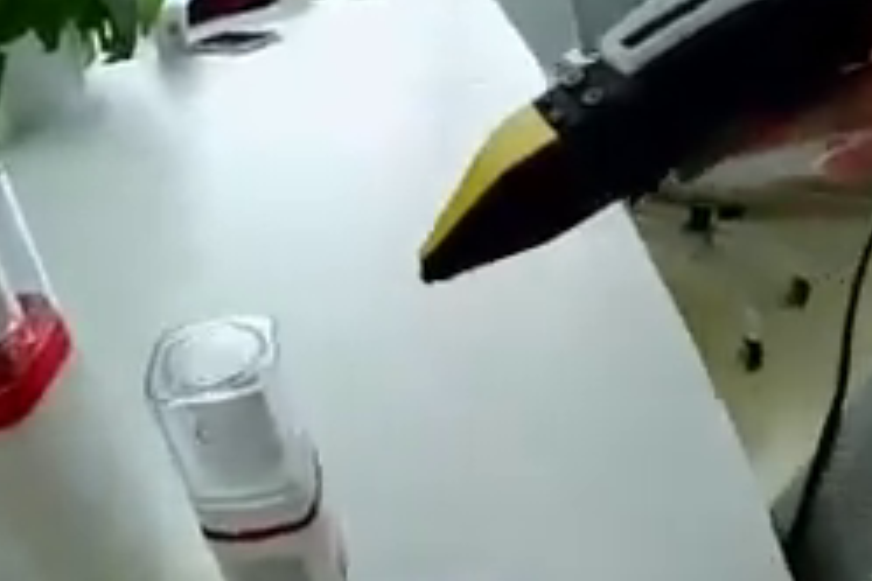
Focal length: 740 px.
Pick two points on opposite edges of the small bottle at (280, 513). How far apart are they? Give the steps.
Actual size ≈ 2.7 cm
Endpoints: (209, 537), (322, 499)
Apparent size = √((322 - 209)² + (537 - 499)²) = 119 px
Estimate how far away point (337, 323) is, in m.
0.377
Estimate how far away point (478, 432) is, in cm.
30.4
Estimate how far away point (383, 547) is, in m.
0.262
